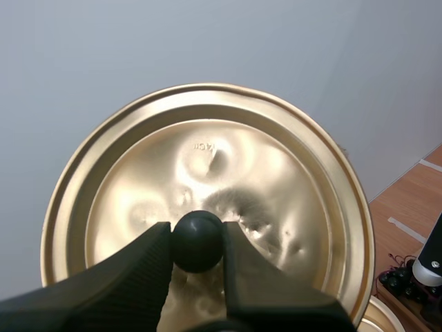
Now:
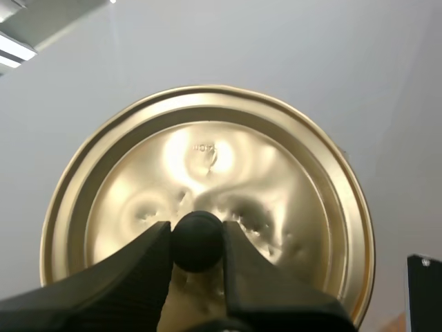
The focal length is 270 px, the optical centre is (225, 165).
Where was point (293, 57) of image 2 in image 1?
out of view
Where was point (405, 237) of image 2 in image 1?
hidden
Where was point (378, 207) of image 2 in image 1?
hidden
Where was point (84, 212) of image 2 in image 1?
moved
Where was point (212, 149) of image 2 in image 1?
moved
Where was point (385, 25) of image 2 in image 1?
out of view
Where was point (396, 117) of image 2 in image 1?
[354, 40]
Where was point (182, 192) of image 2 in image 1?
moved
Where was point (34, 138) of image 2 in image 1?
out of view
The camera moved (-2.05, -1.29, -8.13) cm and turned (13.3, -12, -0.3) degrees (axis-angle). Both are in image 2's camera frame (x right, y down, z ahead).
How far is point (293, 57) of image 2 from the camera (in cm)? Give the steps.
Same point in image 1: out of view, so can't triangulate
Depth: about 42.5 cm
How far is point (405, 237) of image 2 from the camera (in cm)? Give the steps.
Same point in image 1: hidden, so can't triangulate
Depth: about 53.7 cm
